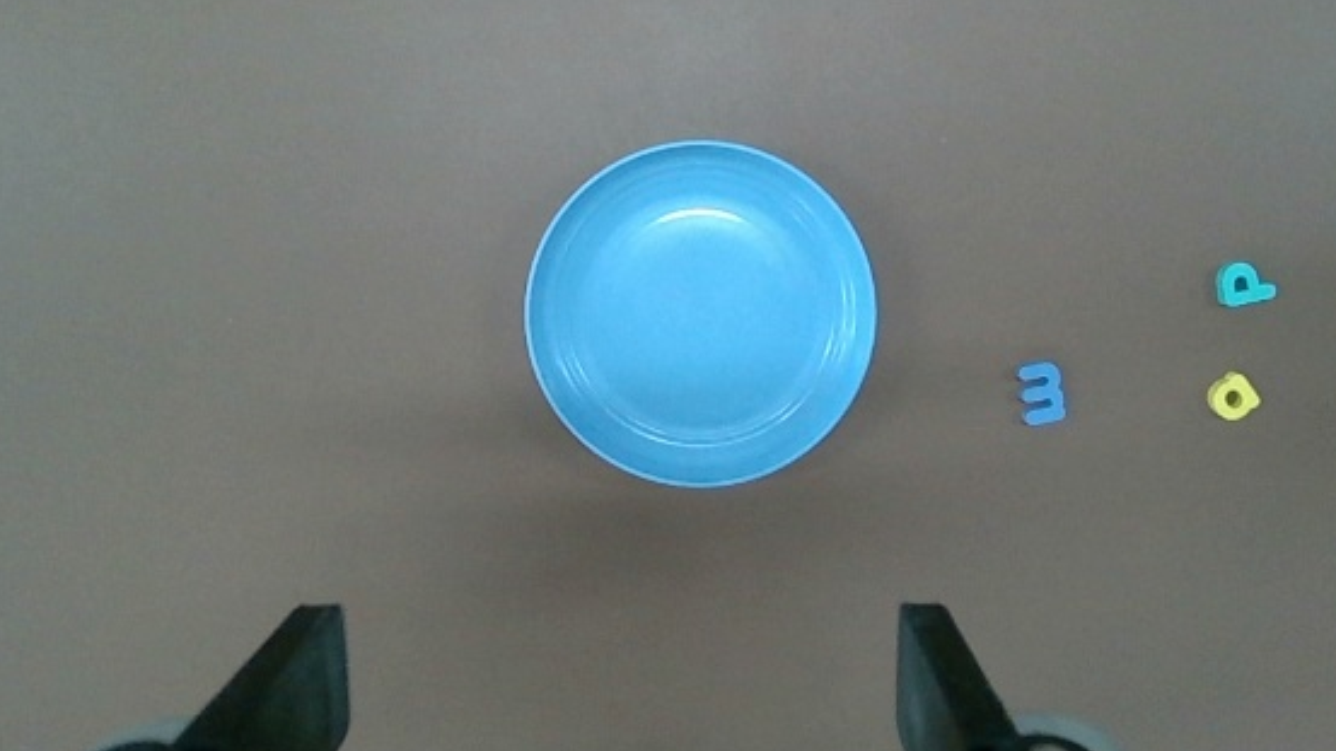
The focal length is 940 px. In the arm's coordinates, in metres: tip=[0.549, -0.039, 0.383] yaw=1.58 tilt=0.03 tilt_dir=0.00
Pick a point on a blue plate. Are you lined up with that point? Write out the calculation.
Blue plate: pixel (701, 290)
Spot straight below the gripper: (667, 299)
Gap right in the picture ~ 0.020 m
Gap up in the picture ~ 0.005 m
Picture right, in the arm's axes = (cos(yaw), sin(yaw)) = (cos(1.58), sin(1.58)) = (-0.009, 1.000)
Picture up, in the arm's axes = (-sin(yaw), cos(yaw)) = (-1.000, -0.009)
Move = gap right * picture right + gap up * picture up = 0.020 * (-0.009, 1.000) + 0.005 * (-1.000, -0.009) = (-0.005, 0.020) m
Target = tip + move = (0.549, -0.039) + (-0.005, 0.020) = (0.544, -0.019) m
Length of the move = sqrt((-0.005)**2 + 0.020**2) = 0.021 m
Lined up (within 0.02 m)? 0.021 >= 0.02, so no
